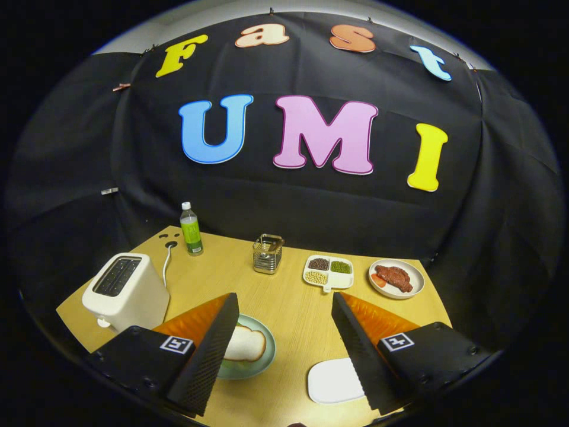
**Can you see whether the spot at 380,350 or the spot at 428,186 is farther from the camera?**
the spot at 428,186

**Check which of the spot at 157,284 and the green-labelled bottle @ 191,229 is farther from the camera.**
the green-labelled bottle @ 191,229

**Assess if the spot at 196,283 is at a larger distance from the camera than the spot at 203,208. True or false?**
false

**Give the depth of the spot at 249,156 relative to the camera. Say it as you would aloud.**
sixty-eight centimetres

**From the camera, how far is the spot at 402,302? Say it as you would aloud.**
forty-two centimetres

